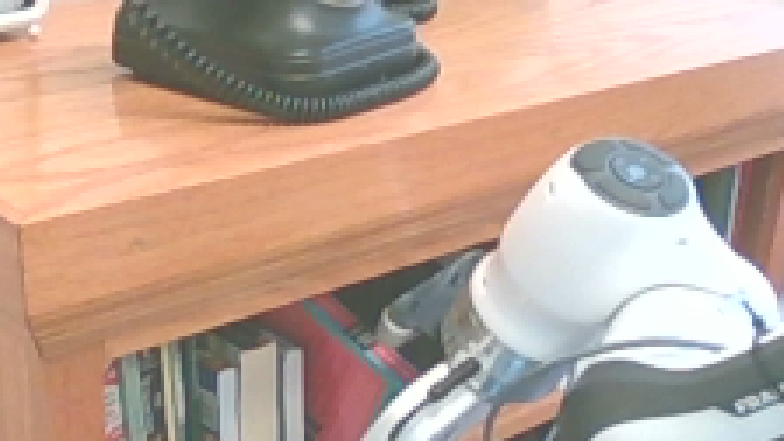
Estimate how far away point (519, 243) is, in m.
0.833
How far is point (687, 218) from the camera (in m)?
0.796
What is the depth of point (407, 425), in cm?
87.1
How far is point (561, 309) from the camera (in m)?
0.834
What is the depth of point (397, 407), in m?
0.886
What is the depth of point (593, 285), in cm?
81.5
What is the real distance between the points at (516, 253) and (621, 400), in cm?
12.4
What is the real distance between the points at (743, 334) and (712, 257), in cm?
4.7
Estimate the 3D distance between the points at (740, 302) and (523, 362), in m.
0.136
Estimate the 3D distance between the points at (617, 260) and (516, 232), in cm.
6.8
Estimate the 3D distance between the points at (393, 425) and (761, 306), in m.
0.233
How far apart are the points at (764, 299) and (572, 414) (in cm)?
14.4
